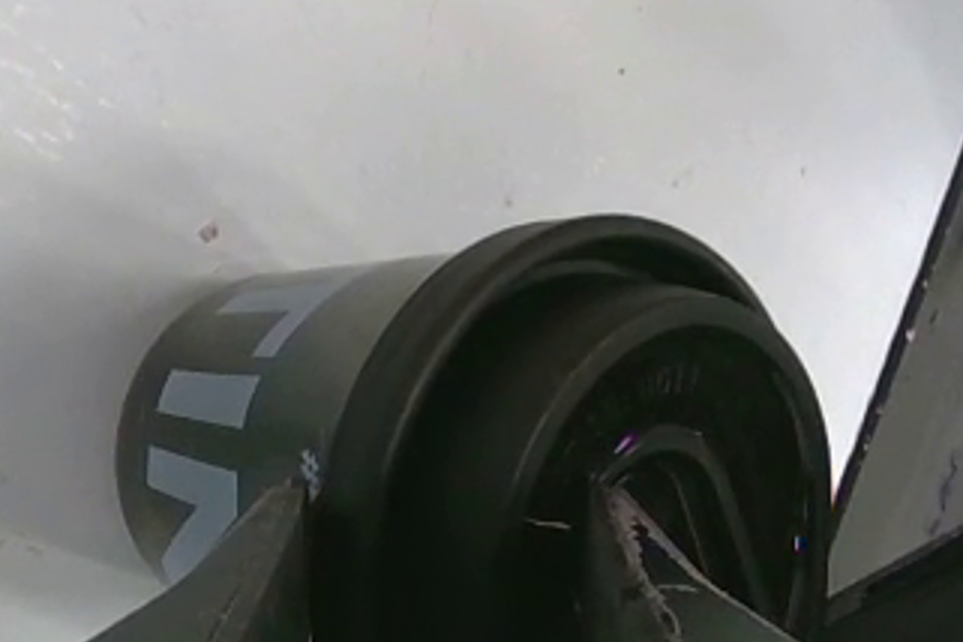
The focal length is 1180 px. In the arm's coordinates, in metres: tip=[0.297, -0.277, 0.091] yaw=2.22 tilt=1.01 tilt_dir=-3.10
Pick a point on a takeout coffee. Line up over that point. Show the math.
Takeout coffee: at (388, 400)
Where the gripper would land: (442, 517)
Gap right in the image ≈ -0.015 m
Gap up in the image ≈ 0.016 m
Image right, in the arm's axes = (cos(yaw), sin(yaw)) = (cos(2.22), sin(2.22)) = (-0.605, 0.797)
Image up, in the arm's axes = (-sin(yaw), cos(yaw)) = (-0.797, -0.605)
Move = gap right * image right + gap up * image up = -0.015 * (-0.605, 0.797) + 0.016 * (-0.797, -0.605) = (-0.004, -0.022) m
Target = tip + move = (0.297, -0.277) + (-0.004, -0.022) = (0.293, -0.299) m
Distance to move = sqrt((-0.004)^2 + (-0.022)^2) = 0.022 m
Lined up before the move (within 0.02 m)? 0.022 >= 0.02, so no
